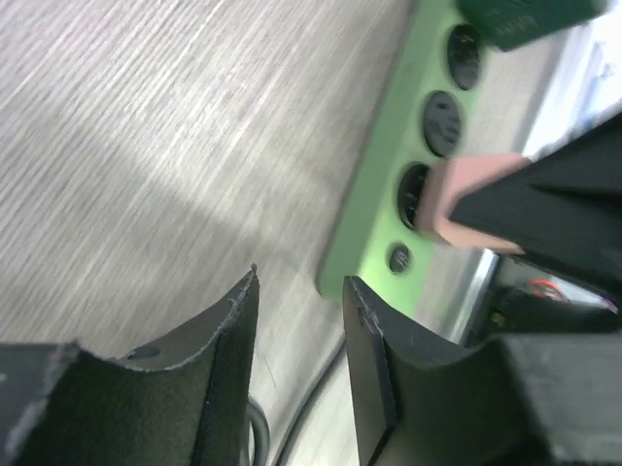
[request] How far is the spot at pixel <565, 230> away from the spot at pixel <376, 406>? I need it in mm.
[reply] Roughly 97 mm.
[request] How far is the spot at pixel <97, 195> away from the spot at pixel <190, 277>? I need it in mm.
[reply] Roughly 50 mm.
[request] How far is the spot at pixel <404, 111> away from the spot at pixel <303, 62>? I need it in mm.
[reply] Roughly 59 mm.
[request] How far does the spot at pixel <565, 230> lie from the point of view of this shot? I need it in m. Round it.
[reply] 0.13 m or so.
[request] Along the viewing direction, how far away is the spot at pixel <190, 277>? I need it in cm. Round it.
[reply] 17 cm or so.
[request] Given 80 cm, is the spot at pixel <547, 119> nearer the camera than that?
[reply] Yep
